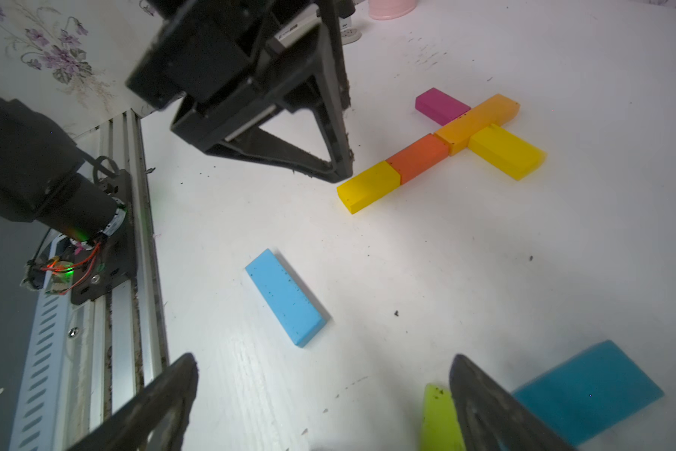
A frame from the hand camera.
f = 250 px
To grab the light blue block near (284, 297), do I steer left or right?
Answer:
left
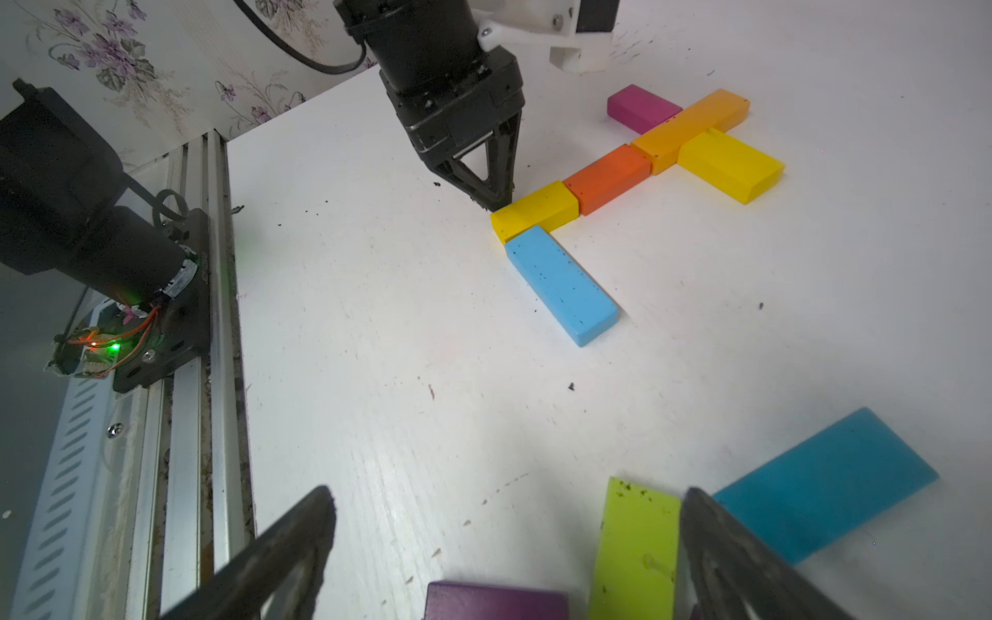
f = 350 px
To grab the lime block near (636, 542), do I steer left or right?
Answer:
right
